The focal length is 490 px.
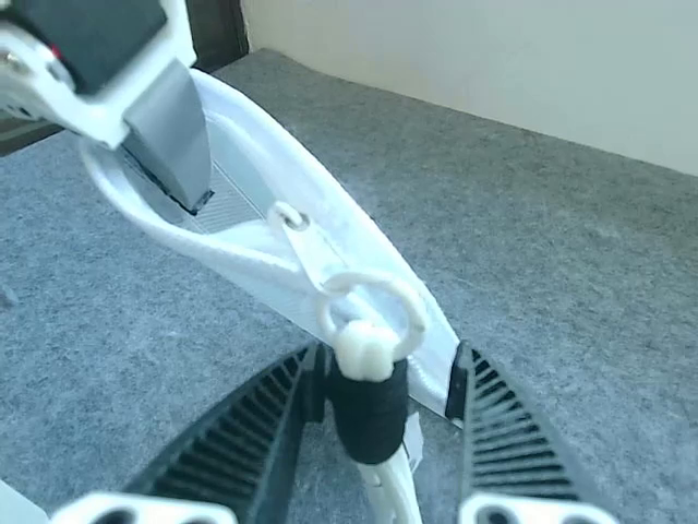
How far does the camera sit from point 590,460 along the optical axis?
0.25 meters

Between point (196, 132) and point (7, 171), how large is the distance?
18.47 inches

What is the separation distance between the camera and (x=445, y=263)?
0.37 meters

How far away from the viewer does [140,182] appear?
0.15 meters

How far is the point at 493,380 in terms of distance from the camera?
0.11 m

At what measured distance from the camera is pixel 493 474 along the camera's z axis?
84mm

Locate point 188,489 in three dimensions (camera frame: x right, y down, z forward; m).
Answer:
(-0.028, 0.037, 0.080)

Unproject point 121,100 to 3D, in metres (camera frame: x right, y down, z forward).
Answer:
(-0.061, -0.041, 0.126)

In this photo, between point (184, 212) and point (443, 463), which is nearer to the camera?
point (184, 212)

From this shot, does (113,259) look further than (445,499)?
Yes

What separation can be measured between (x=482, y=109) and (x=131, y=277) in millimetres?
389

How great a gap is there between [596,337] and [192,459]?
28.4 cm

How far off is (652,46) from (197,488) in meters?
0.47

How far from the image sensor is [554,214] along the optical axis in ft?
1.32

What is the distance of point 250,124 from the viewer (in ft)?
0.48

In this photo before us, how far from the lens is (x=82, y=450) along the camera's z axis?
27.2 cm

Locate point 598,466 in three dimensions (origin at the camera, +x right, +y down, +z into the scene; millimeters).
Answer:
(119, 103, 249)

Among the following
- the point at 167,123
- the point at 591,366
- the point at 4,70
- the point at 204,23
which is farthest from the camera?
the point at 204,23

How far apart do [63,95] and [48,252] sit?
0.34m

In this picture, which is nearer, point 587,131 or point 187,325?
point 187,325

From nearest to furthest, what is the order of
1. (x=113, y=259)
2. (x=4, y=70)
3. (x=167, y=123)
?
1. (x=4, y=70)
2. (x=167, y=123)
3. (x=113, y=259)

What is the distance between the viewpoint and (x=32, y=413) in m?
0.29

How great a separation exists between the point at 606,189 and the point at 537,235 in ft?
0.30
